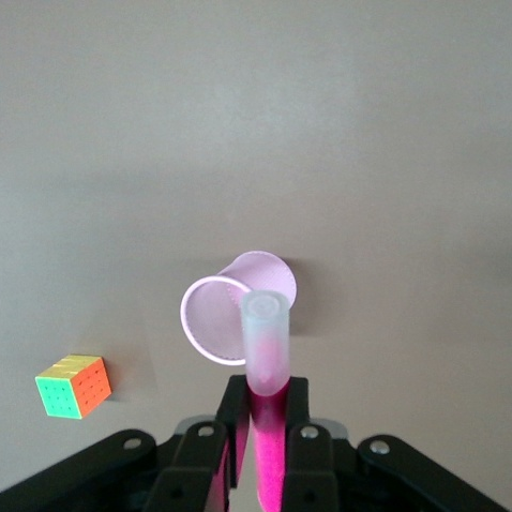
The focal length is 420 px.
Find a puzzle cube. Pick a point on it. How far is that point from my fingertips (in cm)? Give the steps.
Where the fingertips would meet: at (267, 418), depth ~ 16.4 cm
Puzzle cube: at (75, 386), depth ~ 53.3 cm
Ahead = object depth - fingertip depth = 53.3 - 16.4 = 36.9 cm
Right of the fingertips ~ -27.1 cm
Down from the fingertips ~ 9.9 cm
Straight-line distance = sqrt(ahead**2 + right**2 + down**2) = sqrt(36.9**2 + (-27.1)**2 + 9.9**2) = 46.8 cm
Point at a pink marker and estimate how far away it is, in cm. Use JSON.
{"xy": [268, 430], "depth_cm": 15.6}
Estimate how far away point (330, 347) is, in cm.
47.1
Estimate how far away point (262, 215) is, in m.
0.446
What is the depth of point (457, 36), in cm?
34.5
